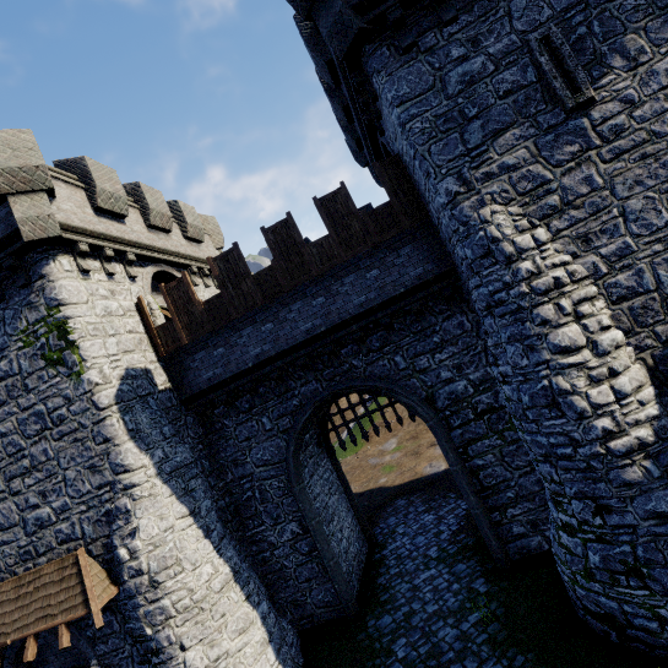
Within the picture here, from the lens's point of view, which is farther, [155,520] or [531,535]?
[531,535]

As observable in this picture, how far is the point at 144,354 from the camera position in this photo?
12.8 m

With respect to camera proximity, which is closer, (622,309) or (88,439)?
(622,309)

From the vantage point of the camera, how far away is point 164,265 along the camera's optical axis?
1595 cm

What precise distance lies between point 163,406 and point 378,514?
38.9ft

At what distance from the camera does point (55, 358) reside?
435 inches

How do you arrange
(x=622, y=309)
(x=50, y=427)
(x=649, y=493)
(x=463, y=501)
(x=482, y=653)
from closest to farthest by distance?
(x=649, y=493)
(x=622, y=309)
(x=482, y=653)
(x=50, y=427)
(x=463, y=501)

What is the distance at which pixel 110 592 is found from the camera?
34.2 ft

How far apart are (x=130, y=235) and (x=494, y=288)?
1240 cm

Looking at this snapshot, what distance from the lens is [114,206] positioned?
13233 millimetres

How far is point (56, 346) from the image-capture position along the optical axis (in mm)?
11024

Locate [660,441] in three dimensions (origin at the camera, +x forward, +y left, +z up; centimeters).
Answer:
(747, -611, -200)

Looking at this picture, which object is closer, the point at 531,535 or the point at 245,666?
the point at 245,666

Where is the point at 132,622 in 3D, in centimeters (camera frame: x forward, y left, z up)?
(1056, 518, -738)

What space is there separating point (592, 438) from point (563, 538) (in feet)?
8.86

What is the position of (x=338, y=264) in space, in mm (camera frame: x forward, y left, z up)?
(11755, -148, 2145)

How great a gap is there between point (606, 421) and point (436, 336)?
5.11 meters

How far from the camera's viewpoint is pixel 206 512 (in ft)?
38.5

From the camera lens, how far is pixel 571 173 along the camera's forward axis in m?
7.99

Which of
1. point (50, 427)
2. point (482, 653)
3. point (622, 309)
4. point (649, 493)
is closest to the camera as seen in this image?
point (649, 493)

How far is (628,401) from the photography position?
24.6 feet

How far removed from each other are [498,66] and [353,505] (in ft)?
51.5

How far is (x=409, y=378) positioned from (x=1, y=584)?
13.2m
